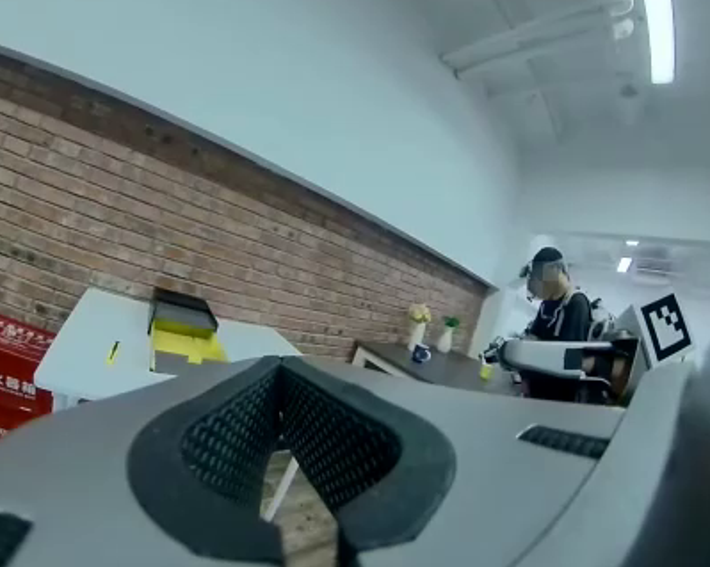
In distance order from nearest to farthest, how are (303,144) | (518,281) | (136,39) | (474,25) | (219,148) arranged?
1. (136,39)
2. (219,148)
3. (303,144)
4. (474,25)
5. (518,281)

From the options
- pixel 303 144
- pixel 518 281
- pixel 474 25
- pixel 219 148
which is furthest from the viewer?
pixel 518 281

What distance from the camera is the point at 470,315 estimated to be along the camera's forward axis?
281.3 cm

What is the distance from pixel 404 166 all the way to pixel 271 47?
3.030ft

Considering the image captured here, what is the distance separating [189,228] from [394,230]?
41.74 inches

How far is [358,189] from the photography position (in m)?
1.226

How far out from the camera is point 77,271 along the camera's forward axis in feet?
2.003

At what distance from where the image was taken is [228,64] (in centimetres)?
67.4

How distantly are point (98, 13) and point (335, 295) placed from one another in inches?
62.97

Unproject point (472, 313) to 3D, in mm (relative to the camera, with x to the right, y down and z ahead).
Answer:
(1198, 325, 2836)

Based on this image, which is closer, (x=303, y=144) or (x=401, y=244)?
(x=303, y=144)

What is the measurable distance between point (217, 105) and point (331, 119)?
20.18 inches

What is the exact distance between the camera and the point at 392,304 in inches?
71.91

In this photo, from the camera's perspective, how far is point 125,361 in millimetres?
454

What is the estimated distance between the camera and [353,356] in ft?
5.506

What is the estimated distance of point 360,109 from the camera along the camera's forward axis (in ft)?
3.714

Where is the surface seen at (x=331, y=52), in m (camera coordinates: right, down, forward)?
(-0.040, -1.033, 0.950)

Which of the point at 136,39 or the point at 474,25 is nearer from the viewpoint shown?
the point at 136,39

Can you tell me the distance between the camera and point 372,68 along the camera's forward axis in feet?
3.721

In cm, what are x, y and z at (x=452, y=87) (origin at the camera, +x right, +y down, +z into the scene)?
(79.9, -135.5, 167.3)

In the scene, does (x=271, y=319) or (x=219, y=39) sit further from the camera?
(x=271, y=319)

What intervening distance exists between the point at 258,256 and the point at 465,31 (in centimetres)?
218.7

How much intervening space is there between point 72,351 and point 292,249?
94.7cm
